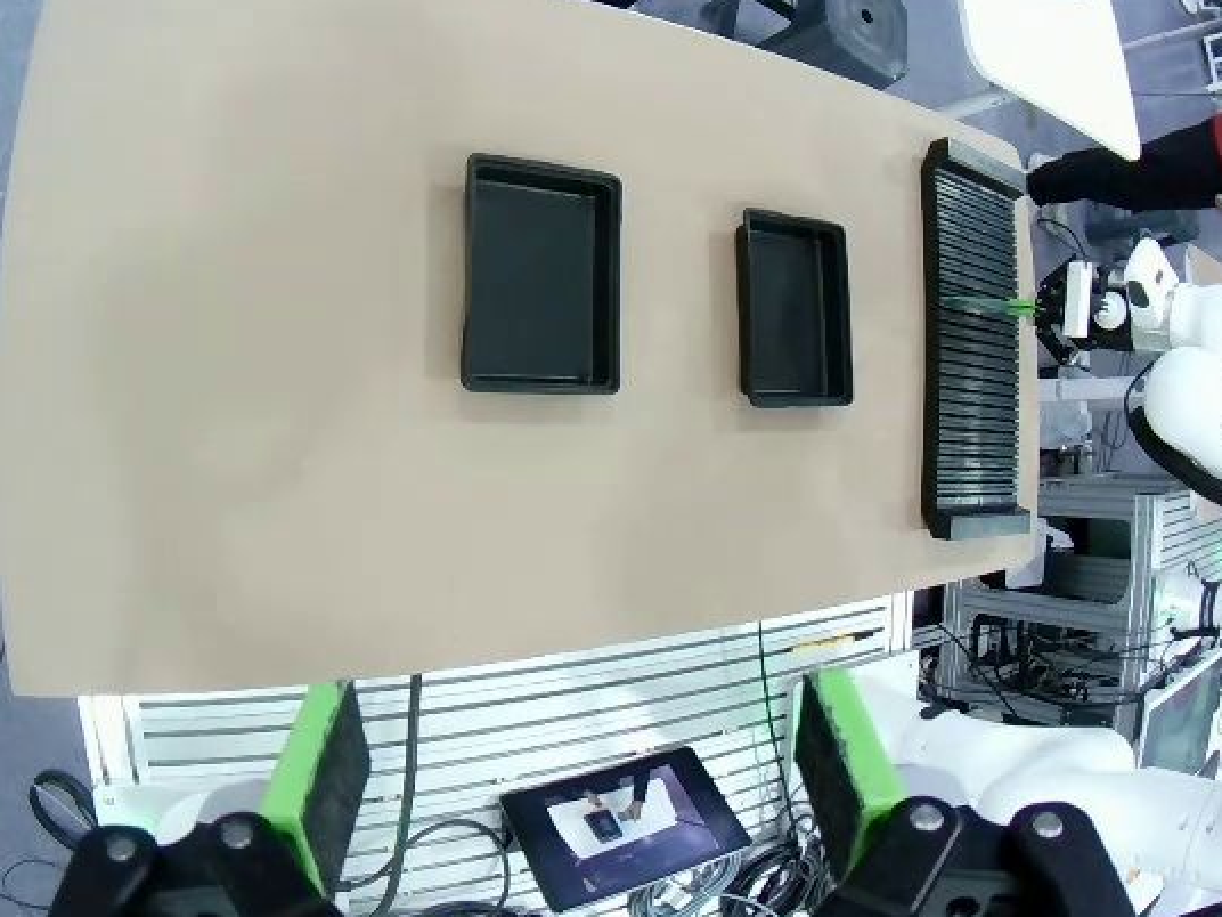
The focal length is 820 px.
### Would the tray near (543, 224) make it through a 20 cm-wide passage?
yes

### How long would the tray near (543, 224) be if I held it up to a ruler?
18.8 cm, roughly.

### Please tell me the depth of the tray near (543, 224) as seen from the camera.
The depth is 67.9 cm.

